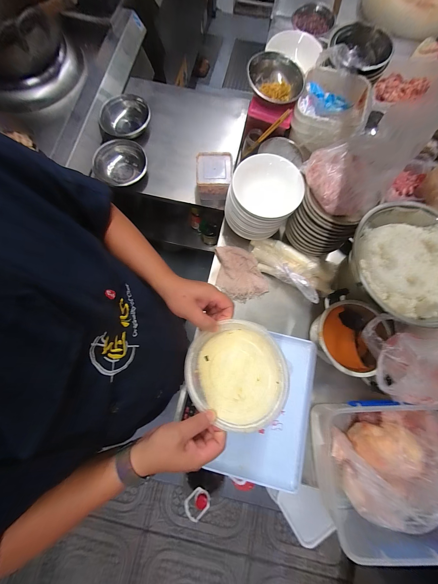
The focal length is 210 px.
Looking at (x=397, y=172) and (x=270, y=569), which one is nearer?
(x=397, y=172)

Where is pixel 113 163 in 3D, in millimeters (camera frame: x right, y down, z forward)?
(-371, -451, 756)

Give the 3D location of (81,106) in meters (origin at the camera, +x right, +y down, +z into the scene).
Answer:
(-0.502, -0.677, 0.786)

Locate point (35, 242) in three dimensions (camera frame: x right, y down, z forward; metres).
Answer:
(-0.169, -0.046, 0.198)

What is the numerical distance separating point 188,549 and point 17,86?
225.1cm

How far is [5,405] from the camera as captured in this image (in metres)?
0.164

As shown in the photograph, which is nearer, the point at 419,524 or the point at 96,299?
the point at 96,299

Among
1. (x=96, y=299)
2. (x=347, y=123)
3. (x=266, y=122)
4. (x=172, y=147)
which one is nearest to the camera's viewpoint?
(x=96, y=299)

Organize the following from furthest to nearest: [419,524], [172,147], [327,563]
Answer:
[327,563], [172,147], [419,524]

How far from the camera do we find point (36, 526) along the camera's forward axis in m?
0.268

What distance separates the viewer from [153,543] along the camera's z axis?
3.932 ft

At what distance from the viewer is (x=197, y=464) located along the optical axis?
305 mm

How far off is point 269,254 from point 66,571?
1.924 m

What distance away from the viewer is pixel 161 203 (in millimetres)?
1126

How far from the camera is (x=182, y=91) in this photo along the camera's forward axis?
83.5 centimetres

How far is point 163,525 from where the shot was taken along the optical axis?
1222mm

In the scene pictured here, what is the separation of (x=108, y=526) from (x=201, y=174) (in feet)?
6.072

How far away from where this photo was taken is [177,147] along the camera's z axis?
805 millimetres

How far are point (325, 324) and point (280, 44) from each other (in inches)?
39.31

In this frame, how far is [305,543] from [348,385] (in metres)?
0.558

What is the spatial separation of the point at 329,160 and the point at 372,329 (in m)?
0.422

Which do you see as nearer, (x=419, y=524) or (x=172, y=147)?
(x=419, y=524)

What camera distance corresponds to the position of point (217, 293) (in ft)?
1.162
